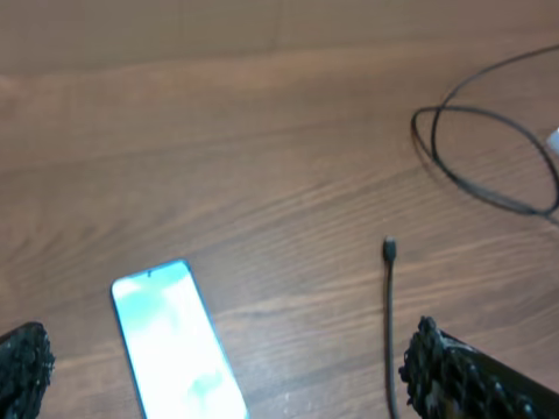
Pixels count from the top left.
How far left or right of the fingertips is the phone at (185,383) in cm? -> left 4.0 cm
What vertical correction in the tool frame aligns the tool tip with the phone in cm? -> down 19.2 cm
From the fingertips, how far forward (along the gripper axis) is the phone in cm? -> 14.5 cm
